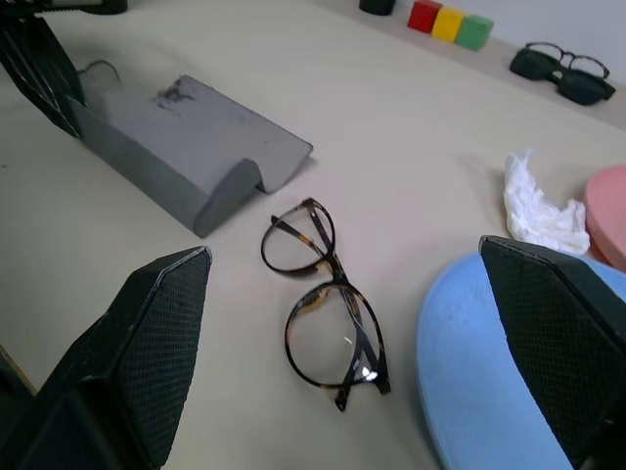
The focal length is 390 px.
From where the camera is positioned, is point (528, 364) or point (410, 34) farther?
point (410, 34)

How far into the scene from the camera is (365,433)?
179 millimetres

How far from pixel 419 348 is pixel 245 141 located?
0.215 metres

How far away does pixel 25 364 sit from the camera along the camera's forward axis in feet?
0.579

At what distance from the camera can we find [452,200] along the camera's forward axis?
31.8 centimetres

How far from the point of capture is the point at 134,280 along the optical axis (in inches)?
2.94

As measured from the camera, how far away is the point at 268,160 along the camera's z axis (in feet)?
0.995

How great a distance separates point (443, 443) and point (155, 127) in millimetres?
295

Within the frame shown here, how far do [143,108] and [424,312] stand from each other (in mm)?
285

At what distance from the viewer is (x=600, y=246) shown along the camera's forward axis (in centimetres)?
29.4

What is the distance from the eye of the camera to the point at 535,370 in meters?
0.078

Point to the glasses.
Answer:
(326, 305)

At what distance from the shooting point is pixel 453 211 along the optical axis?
308 millimetres

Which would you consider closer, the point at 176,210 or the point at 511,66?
the point at 176,210

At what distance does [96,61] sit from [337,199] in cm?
28.3

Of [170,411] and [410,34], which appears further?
[410,34]

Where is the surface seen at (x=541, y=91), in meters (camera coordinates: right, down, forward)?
(0.321, -0.196, 0.543)

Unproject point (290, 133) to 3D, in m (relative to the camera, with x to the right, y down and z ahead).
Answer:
(-0.017, -0.081, 0.322)
